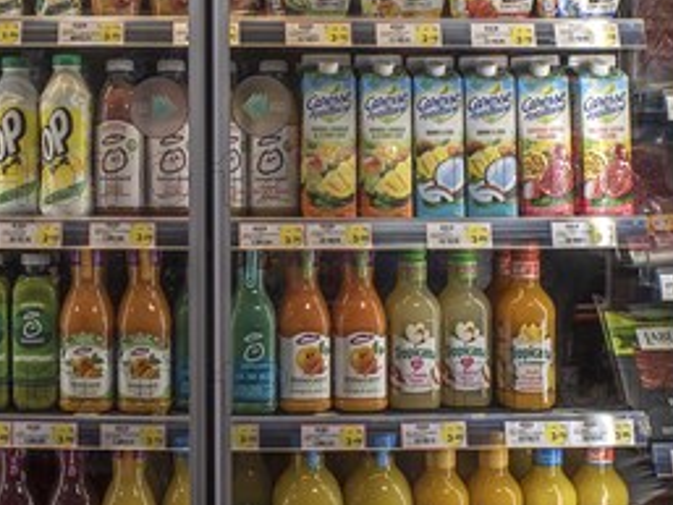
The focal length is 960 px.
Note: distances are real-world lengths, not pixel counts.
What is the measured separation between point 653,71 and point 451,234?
578mm

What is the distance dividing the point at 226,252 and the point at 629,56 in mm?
991

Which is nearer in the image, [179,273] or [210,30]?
[210,30]

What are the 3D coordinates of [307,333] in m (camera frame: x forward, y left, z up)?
(1.88, 0.06, -0.16)

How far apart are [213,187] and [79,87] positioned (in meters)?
0.42

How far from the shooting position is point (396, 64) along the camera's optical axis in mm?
1988

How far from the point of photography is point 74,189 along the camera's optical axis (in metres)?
1.82

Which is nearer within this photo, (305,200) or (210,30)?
(210,30)

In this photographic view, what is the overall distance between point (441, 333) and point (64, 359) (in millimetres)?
757

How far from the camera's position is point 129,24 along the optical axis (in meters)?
1.72

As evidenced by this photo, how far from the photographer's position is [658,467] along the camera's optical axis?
5.96 feet

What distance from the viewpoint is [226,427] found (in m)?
1.66

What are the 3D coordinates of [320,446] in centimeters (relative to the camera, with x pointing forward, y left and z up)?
(179, 3, -36)

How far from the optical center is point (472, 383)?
1965mm

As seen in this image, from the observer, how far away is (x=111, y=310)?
1885mm

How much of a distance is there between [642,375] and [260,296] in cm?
77

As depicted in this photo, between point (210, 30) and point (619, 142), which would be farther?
point (619, 142)

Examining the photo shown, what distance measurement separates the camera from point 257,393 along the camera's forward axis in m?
1.86

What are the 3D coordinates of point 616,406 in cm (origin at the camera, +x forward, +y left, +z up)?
(201, -54, -31)

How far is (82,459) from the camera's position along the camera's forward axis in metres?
1.89

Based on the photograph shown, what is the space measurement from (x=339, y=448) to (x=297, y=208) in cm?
49
